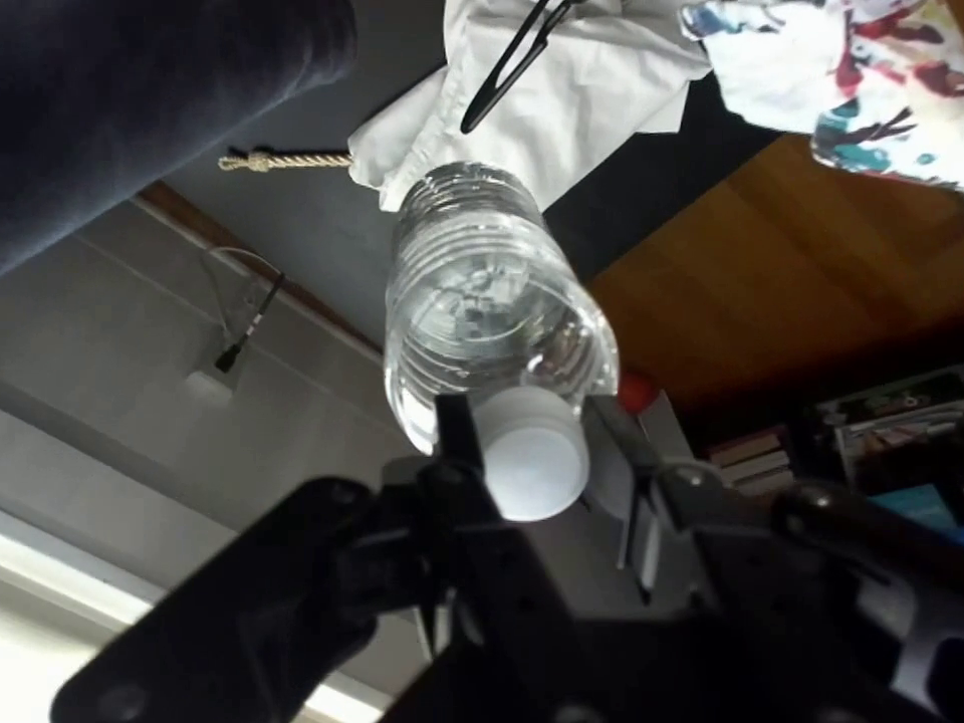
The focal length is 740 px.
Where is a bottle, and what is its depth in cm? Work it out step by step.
Location: (498, 327)
Edge pixels: (389, 403), (581, 287)
Size in the image = sqrt((581 - 389)**2 + (403 - 287)**2) = 224 px
Physical size ~ 6.0 cm
Distance = focal length * physical size / size in the image = 740 * 6.0 / 224 = 19.8 cm
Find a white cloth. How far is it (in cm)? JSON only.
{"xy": [600, 88], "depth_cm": 69.2}
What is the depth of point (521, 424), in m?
0.159
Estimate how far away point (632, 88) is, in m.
0.697
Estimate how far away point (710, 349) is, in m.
1.618
